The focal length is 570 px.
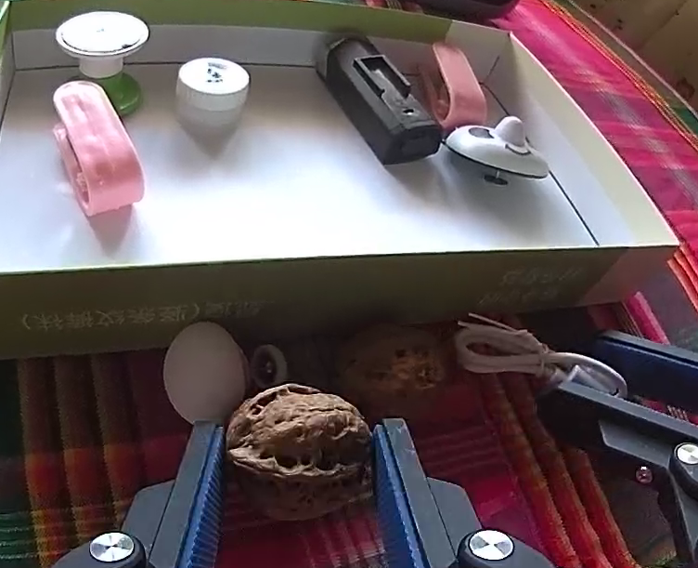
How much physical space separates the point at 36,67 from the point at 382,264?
0.17 m

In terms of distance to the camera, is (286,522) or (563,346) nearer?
(286,522)

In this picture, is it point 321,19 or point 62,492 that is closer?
point 62,492

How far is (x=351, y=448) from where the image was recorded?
112 millimetres

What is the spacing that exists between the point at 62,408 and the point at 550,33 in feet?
1.41

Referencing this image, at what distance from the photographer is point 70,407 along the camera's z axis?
0.429 feet

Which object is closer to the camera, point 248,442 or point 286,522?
point 248,442

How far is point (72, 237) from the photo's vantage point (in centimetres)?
15.9

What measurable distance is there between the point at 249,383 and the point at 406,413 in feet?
0.13

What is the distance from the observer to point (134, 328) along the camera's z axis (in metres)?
0.14

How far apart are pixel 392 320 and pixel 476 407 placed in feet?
0.12

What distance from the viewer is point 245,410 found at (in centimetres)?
11.4

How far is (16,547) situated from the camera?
0.346ft

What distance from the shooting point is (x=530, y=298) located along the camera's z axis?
184 millimetres

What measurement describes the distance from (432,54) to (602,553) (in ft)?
0.73

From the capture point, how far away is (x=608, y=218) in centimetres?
22.6

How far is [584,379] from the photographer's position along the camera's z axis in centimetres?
15.7

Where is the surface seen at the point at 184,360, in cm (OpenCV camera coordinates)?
(-3.8, 1.8, 12.7)

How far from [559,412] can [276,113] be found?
155 mm

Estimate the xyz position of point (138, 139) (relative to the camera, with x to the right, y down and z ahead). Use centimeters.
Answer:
(-7.6, -5.3, 19.4)

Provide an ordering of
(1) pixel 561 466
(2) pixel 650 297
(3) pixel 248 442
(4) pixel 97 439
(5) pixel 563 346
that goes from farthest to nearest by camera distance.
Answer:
(2) pixel 650 297 > (5) pixel 563 346 > (1) pixel 561 466 > (4) pixel 97 439 > (3) pixel 248 442

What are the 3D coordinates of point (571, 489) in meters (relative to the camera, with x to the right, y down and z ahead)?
(0.069, 0.062, 0.158)

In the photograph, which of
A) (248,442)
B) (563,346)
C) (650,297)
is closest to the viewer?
(248,442)
